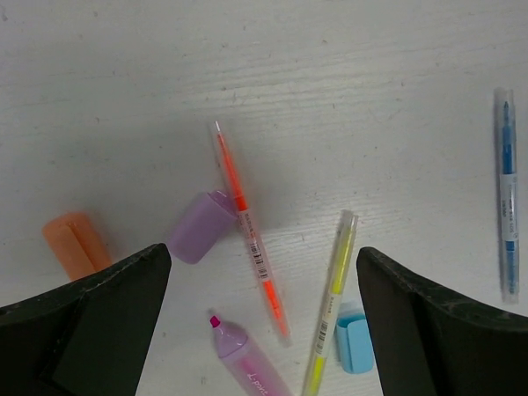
Q: Under 3 centimetres from my fingertips to the purple cap at pixel (209, 217)? Return a boolean.
A: false
Q: What lateral offset do the fingertips have to make up to be aligned with the orange pen at pixel (256, 246)? I need it in cm.
A: About 0.6 centimetres left, I think.
Q: side-to-side offset of the blue cap at pixel (352, 329) from fingertips
I need it in cm.
A: Approximately 5.8 centimetres right.
Q: Can you tell me the distance from the gripper's fingers to the orange marker at pixel (76, 244)? I need it in cm.
A: I estimate 11.1 centimetres.
Q: Relative to my fingertips, how far to the side is the blue pen at pixel (504, 112)? I need it in cm.
A: Approximately 15.4 centimetres right.
